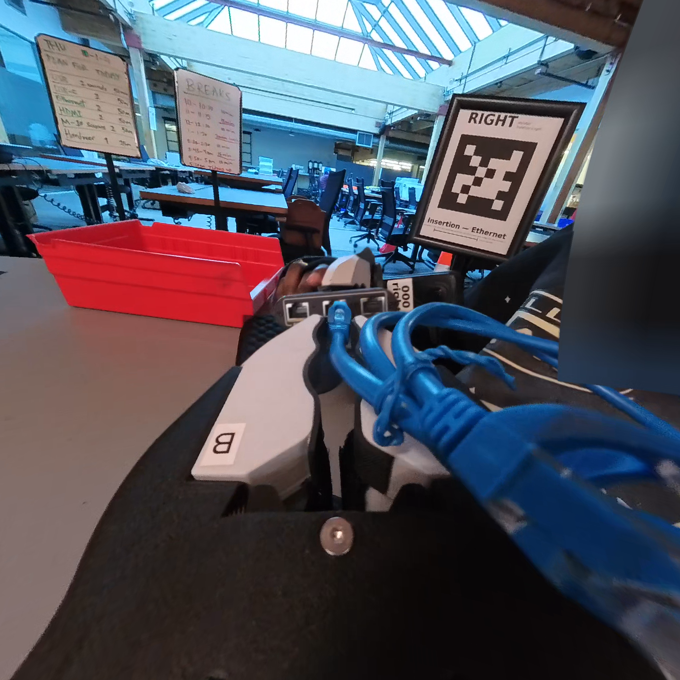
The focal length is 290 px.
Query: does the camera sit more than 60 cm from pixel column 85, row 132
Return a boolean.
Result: True
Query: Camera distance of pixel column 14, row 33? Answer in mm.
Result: Pixel column 14, row 33 has a depth from the camera of 4087 mm.
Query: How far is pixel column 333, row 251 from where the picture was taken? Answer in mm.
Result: Measured from the camera, pixel column 333, row 251 is 3984 mm away.
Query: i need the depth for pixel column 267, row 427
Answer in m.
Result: The distance from the camera to pixel column 267, row 427 is 0.07 m.
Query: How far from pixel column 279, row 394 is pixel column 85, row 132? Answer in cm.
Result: The straight-line distance between pixel column 85, row 132 and pixel column 279, row 394 is 160 cm.
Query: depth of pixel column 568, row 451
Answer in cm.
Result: Seen from the camera, pixel column 568, row 451 lies at a depth of 5 cm.
